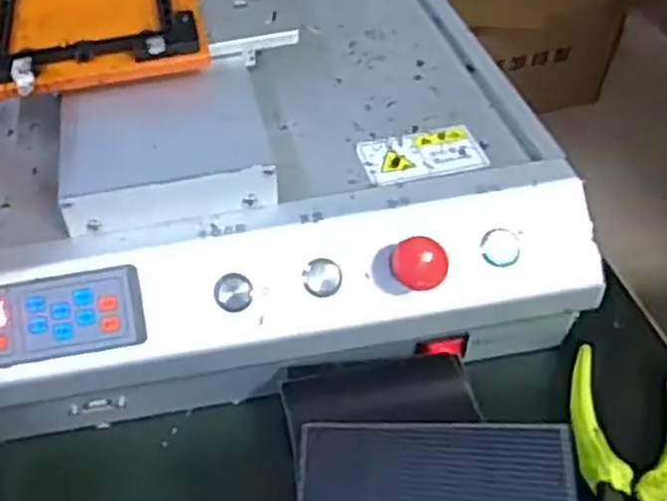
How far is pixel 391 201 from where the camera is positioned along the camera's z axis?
17.07 inches

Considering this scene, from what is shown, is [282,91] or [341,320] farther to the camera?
[282,91]

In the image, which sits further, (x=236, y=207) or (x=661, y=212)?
(x=661, y=212)

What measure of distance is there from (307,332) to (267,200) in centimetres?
7.6

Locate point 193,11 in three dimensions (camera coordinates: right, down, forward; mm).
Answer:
(-92, -157, 476)

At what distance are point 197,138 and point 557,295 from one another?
220 millimetres

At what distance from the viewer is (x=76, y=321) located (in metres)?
0.40

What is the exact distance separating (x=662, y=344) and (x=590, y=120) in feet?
4.87

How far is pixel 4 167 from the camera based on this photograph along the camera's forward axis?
454 millimetres

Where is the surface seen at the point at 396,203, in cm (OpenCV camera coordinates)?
(3.4, -2.7, 43.3)

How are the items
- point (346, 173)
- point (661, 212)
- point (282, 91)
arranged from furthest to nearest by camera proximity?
point (661, 212) → point (282, 91) → point (346, 173)

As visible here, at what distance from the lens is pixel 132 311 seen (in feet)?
1.32

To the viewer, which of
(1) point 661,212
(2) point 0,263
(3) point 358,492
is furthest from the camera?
(1) point 661,212

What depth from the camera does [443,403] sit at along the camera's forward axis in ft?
1.47

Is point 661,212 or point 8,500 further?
point 661,212

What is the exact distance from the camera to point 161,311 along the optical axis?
0.41 metres

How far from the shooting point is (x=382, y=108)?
494 millimetres

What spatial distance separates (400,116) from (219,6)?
0.476ft

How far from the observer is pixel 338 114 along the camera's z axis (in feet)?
1.60

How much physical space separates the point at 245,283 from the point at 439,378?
0.430 feet

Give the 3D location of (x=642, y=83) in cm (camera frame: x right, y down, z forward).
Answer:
(68.5, -38.2, 181.8)

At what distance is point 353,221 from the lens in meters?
0.43

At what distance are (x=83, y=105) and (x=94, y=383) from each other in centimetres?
16.4
